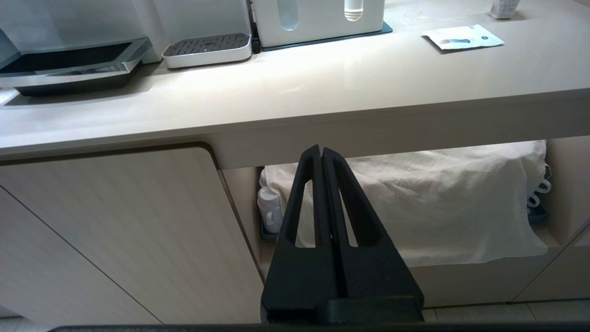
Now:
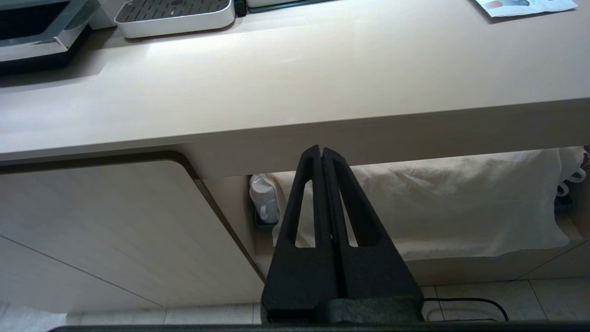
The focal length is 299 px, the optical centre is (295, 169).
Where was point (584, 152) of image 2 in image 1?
[545, 165]
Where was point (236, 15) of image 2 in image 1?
[252, 52]
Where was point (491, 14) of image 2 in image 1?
[442, 48]
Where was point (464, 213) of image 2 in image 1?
[448, 221]
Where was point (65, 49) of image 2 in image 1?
[128, 71]
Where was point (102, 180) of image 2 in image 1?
[145, 166]
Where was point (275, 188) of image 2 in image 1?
[280, 196]
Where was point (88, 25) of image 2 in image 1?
[141, 59]
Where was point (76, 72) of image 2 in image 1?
[131, 90]
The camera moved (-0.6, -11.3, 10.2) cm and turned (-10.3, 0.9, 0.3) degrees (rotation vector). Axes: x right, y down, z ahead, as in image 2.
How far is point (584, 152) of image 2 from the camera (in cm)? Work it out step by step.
Same point in image 1: (545, 165)
Lens distortion: small
With the camera's turn undone = (545, 165) rotated by (10.3, -0.9, -0.3) degrees = (542, 110)
Shift in x = 542 − 584 = -42 px
Pixels from centre = 542 − 295 = 247 px
Depth = (focal length × move right − pixels from centre × move ahead) / shift = (299 × (-0.6) − 247 × 10.2) / (-42) = (-179.4 − 2519.4) / (-42) = -2698.8 / (-42) = 64.3 cm
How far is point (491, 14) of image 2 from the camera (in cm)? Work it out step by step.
Same point in image 1: (442, 48)
Lens distortion: small
With the camera's turn undone = (442, 48) rotated by (10.3, -0.9, -0.3) degrees = (449, -20)
Shift in x = 449 − 491 = -42 px
Pixels from centre = 449 − 295 = 154 px
Depth = (focal length × move right − pixels from centre × move ahead) / shift = (299 × (-0.6) − 154 × 10.2) / (-42) = (-179.4 − 1570.8) / (-42) = -1750.2 / (-42) = 41.7 cm
